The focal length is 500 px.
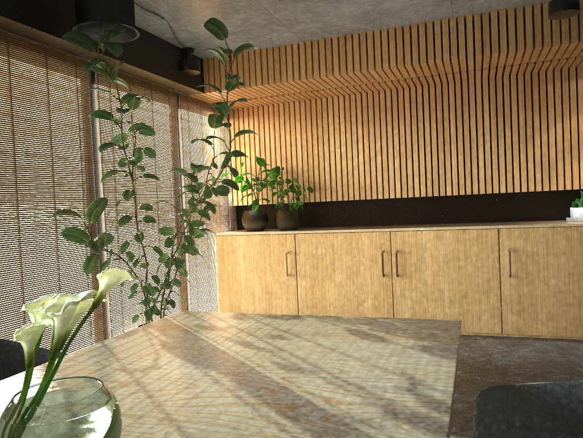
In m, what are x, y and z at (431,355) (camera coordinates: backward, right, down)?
(-2.21, 0.61, 0.59)

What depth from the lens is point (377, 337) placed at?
2.54 m

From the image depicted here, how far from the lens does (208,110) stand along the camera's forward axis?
694cm

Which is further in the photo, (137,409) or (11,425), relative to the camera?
(137,409)

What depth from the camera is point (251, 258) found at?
6.79 meters

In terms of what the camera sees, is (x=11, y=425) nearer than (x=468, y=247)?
Yes

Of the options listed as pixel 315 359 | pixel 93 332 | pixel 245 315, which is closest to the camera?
pixel 315 359

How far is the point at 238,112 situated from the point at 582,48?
14.5ft

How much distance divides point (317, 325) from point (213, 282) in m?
4.25

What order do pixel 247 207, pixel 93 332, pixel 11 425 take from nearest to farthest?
pixel 11 425 → pixel 93 332 → pixel 247 207

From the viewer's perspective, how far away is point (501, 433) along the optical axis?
6.62 feet

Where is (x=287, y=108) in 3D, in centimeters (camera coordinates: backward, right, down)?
(-717, -6, -157)

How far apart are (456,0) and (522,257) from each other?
283 cm

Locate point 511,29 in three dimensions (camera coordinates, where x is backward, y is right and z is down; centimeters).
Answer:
(-511, 223, -192)

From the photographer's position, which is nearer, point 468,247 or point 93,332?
point 93,332

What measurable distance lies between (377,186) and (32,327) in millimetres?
6088

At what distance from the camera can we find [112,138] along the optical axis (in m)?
4.94

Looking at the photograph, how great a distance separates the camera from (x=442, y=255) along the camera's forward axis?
19.5 ft

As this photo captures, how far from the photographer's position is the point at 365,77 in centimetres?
593

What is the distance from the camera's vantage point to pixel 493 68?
19.1ft

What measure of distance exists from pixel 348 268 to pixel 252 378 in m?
4.41

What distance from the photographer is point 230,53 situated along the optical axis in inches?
180

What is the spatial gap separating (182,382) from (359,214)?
5.32 metres
